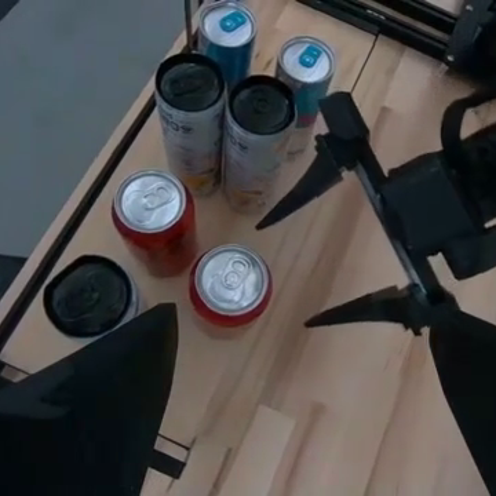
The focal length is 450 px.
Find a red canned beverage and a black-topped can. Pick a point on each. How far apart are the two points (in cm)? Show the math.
Red canned beverage: at (232, 281), depth ~ 33.5 cm
Black-topped can: at (259, 121), depth ~ 34.8 cm
Gap across the image ~ 12.5 cm
Depth gap = 34.8 - 33.5 = 1.3 cm
Straight-line distance = sqrt(gap across the image**2 + depth gap**2) = sqrt(12.5**2 + 1.3**2) = 12.6 cm
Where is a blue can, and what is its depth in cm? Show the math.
Location: (228, 26)
Edge pixels: (199, 44), (252, 44)
Size in pixels = 252 - 199 = 53 px
Actual size ~ 4.8 cm
Depth = focal length * actual size / size in pixels = 450 * 4.8 / 53 = 40.8 cm
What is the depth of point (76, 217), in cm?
49.3
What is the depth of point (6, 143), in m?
1.401
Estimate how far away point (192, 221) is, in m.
0.366
